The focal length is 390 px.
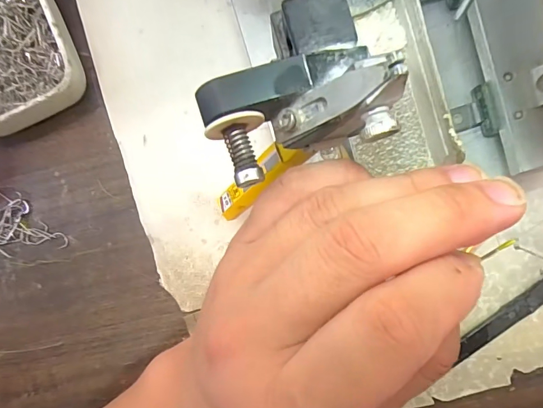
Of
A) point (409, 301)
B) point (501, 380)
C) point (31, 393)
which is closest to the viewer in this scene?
point (409, 301)

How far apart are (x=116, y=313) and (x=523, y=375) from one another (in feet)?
0.876

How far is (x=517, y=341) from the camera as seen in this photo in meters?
0.236

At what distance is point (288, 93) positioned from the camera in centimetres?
12.2

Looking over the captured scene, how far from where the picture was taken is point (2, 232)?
260 mm

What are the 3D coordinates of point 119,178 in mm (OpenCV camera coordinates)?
(-98, -15, 258)

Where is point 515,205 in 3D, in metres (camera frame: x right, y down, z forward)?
(0.066, 0.001, 0.106)

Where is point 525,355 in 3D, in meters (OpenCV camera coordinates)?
(0.160, 0.096, 0.233)

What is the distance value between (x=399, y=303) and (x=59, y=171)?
0.249 meters

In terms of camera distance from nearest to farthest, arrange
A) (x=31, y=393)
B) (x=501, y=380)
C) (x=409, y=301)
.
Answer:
(x=409, y=301)
(x=501, y=380)
(x=31, y=393)

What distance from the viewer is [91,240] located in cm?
26.2

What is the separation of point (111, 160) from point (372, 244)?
0.692 ft

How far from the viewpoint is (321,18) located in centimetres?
13.0

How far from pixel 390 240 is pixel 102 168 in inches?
8.59

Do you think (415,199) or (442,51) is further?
(442,51)

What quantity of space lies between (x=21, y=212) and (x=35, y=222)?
11 millimetres

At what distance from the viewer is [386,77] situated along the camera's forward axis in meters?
0.105

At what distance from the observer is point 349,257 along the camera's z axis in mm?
95

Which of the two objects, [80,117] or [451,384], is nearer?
[451,384]

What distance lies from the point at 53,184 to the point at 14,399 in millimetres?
150

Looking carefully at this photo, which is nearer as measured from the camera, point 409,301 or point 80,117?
point 409,301

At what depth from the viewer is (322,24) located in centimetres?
12.9

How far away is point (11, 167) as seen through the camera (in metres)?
0.268
